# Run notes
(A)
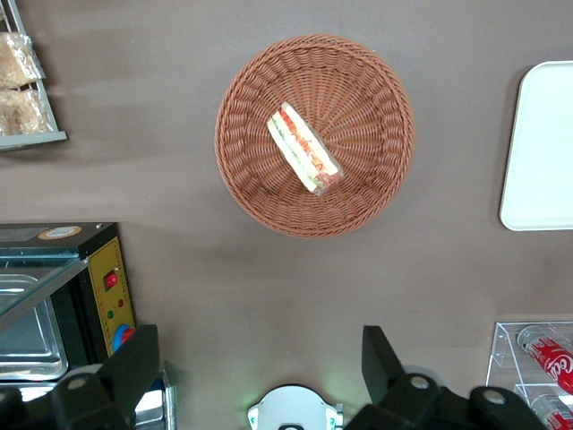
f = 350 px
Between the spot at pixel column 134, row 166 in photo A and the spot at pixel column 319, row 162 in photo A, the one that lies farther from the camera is the spot at pixel column 134, row 166 in photo A.
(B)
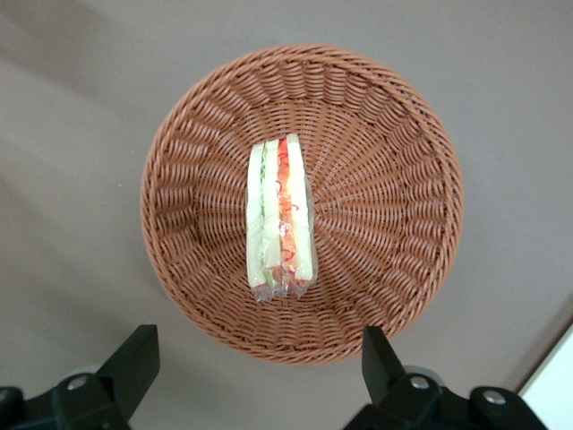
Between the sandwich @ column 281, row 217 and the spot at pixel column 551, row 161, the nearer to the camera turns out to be the sandwich @ column 281, row 217.
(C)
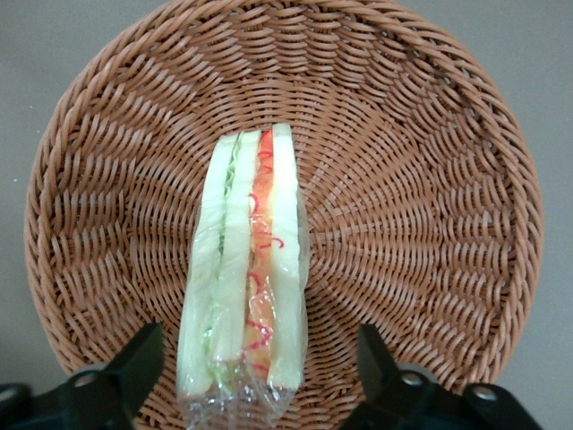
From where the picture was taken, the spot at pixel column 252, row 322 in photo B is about 14.0 in away.
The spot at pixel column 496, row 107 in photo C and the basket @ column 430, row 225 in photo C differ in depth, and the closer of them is the spot at pixel column 496, row 107 in photo C.
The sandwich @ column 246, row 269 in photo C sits 5.4 in from the camera.
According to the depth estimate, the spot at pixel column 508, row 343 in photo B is 15.0 in from the camera.
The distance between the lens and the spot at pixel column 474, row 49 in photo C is 9.5 in.
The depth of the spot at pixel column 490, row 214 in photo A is 23.4 in.
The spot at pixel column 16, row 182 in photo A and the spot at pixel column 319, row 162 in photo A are 21.1 in apart.
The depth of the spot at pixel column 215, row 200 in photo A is 23.7 in.
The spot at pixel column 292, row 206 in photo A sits 23.0 in from the camera.
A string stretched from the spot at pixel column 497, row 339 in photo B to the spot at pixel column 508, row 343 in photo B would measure 0.5 in.
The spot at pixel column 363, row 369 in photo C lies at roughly 5.3 in from the camera.
